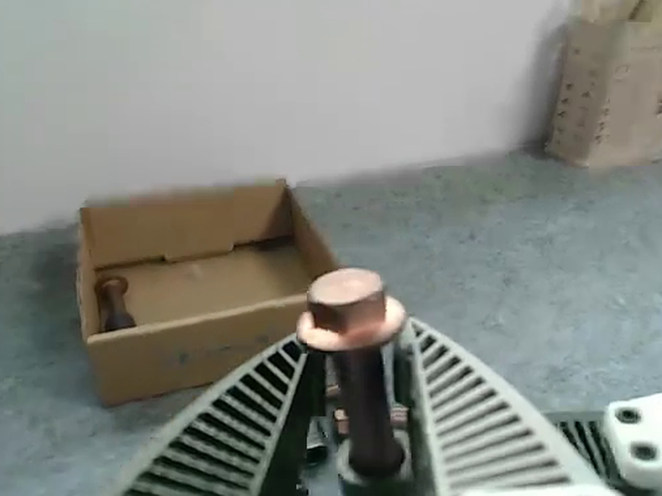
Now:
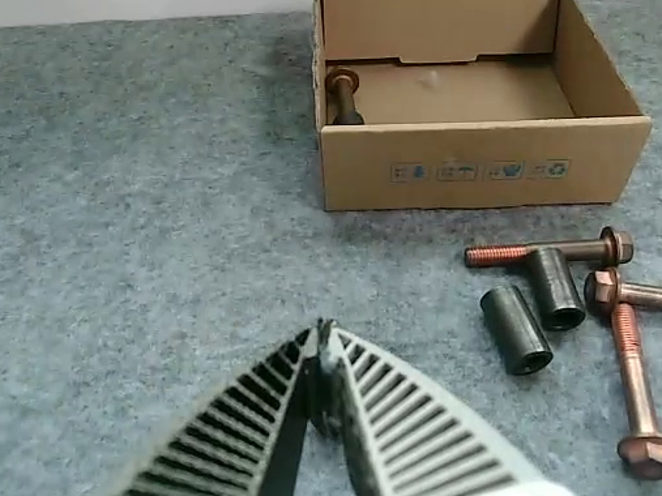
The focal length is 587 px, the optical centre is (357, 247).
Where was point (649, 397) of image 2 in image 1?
out of view
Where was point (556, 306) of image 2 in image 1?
[308, 446]
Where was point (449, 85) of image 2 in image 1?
[211, 273]
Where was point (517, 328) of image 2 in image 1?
hidden
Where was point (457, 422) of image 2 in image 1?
on the gripper
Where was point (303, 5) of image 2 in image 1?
[68, 220]
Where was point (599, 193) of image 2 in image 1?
hidden
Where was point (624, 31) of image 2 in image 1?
[346, 208]
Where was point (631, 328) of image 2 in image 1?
hidden
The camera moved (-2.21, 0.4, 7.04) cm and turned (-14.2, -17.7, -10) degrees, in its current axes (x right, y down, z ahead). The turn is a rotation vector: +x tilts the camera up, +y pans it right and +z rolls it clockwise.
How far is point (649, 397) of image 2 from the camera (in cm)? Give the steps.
Match in image 1: out of view, so can't triangulate
Depth by eye ≈ 22.3 cm
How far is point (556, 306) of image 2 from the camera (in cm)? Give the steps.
Match in image 1: (308, 446)
Lens distortion: small
Without the rotation = (308, 446) rotated by (14.2, 17.7, 10) degrees = (469, 300)
Disparity in x = 469 − 556 = -87 px
Pixels from centre = 469 − 357 = 112 px
Depth = (focal length × move right − pixels from centre × move ahead) ÷ disparity = (587 × (-2.21) − 112 × 7.04) ÷ (-87) = (-1297.27 − 788.48) ÷ (-87) = -2085.75 ÷ (-87) = 24.0 cm
